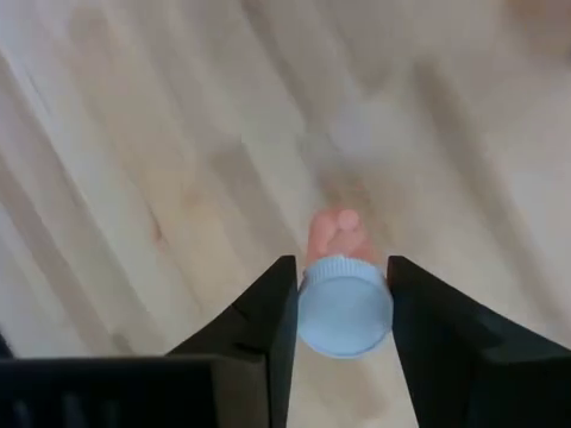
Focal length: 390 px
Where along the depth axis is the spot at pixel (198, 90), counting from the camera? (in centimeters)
about 26.3 cm
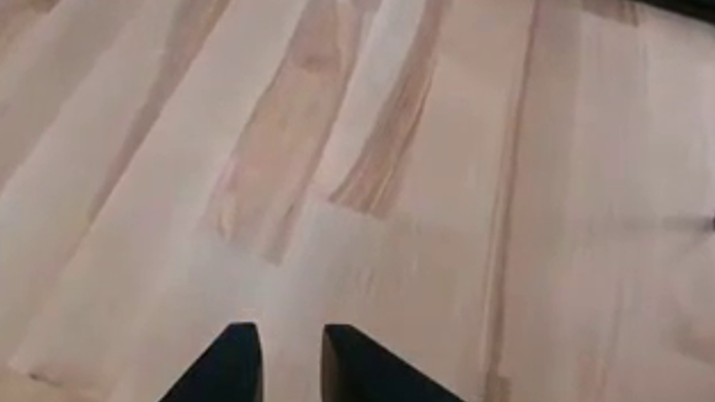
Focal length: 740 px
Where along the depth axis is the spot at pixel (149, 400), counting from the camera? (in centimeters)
about 28.1 cm
